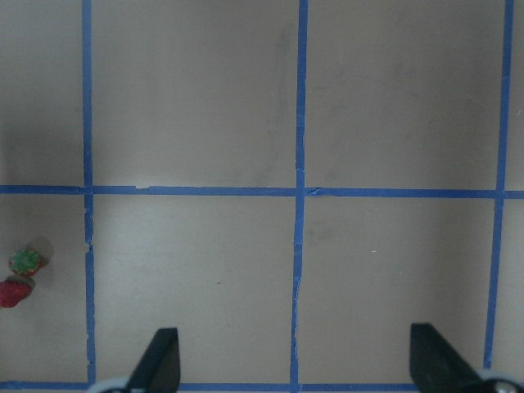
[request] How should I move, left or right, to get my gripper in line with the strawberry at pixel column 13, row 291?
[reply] It's left for the strawberry at pixel column 13, row 291.
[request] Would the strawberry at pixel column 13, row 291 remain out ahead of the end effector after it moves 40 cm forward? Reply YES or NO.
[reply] NO
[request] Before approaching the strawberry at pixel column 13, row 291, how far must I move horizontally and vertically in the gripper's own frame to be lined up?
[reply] Move the gripper 29.4 cm left and 7.4 cm down.
